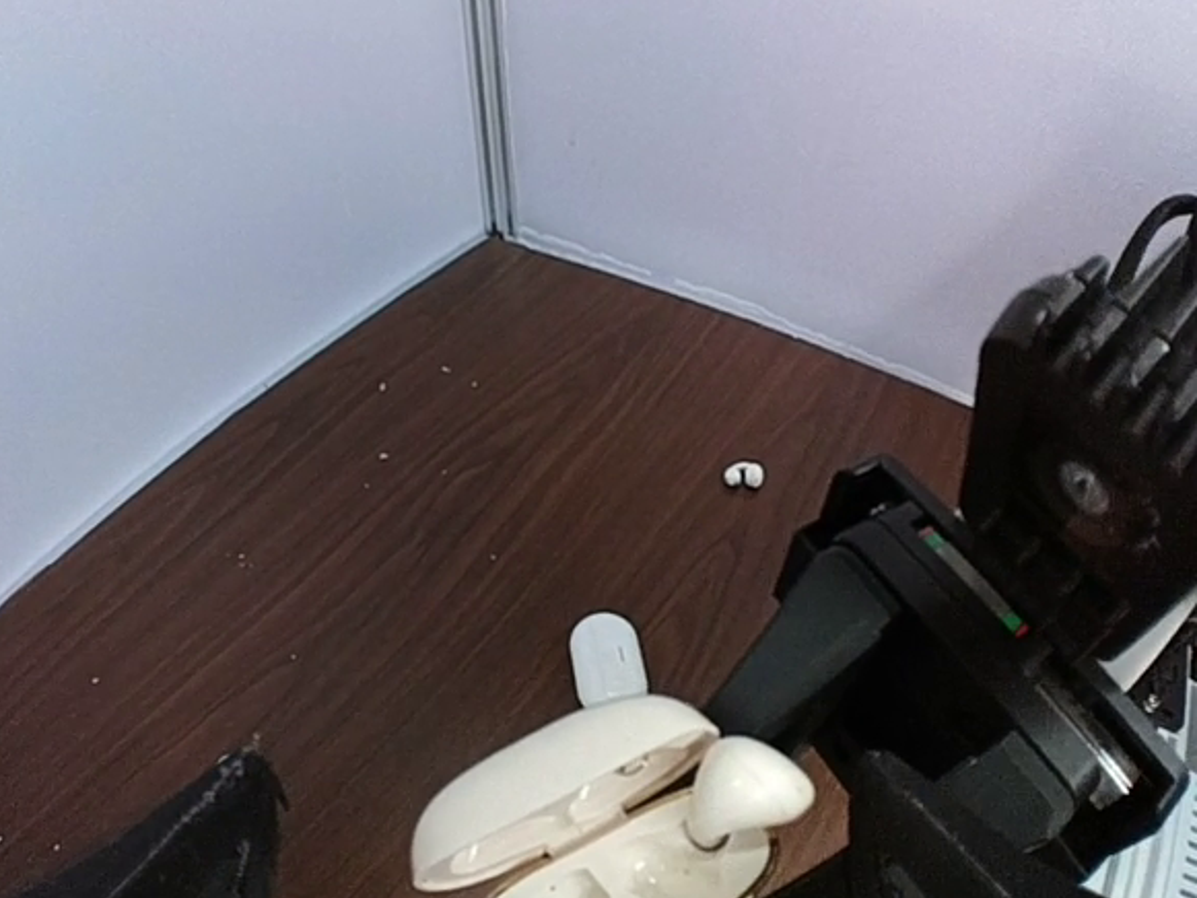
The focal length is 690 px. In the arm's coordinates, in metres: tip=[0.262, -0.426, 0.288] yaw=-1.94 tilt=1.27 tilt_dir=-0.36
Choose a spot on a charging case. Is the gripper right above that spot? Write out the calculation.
Charging case: pixel (567, 812)
Spot straight below the gripper: (563, 805)
Offset right in the picture ≈ 0.001 m
Offset up in the picture ≈ 0.000 m
Picture right, in the arm's axes = (cos(yaw), sin(yaw)) = (cos(-1.94), sin(-1.94)) = (-0.361, -0.933)
Picture up, in the arm's axes = (-sin(yaw), cos(yaw)) = (0.933, -0.361)
Move = offset right * picture right + offset up * picture up = 0.001 * (-0.361, -0.933) + 0.000 * (0.933, -0.361) = (0.000, -0.001) m
Target = tip + move = (0.262, -0.426) + (0.000, -0.001) = (0.262, -0.427) m
Length of the move = sqrt(0.000^2 + (-0.001)^2) = 0.001 m
Lined up (within 0.02 m)? 0.001 < 0.02, so yes
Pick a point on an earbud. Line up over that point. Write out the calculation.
Earbud: pixel (750, 785)
Spot straight below the gripper: (563, 805)
Offset right in the picture ≈ 0.028 m
Offset up in the picture ≈ 0.000 m
Picture right, in the arm's axes = (cos(yaw), sin(yaw)) = (cos(-1.94), sin(-1.94)) = (-0.361, -0.933)
Picture up, in the arm's axes = (-sin(yaw), cos(yaw)) = (0.933, -0.361)
Move = offset right * picture right + offset up * picture up = 0.028 * (-0.361, -0.933) + 0.000 * (0.933, -0.361) = (-0.010, -0.026) m
Target = tip + move = (0.262, -0.426) + (-0.010, -0.026) = (0.252, -0.452) m
Length of the move = sqrt((-0.010)^2 + (-0.026)^2) = 0.028 m
Lined up before moving (within 0.02 m)? 0.028 >= 0.02, so no
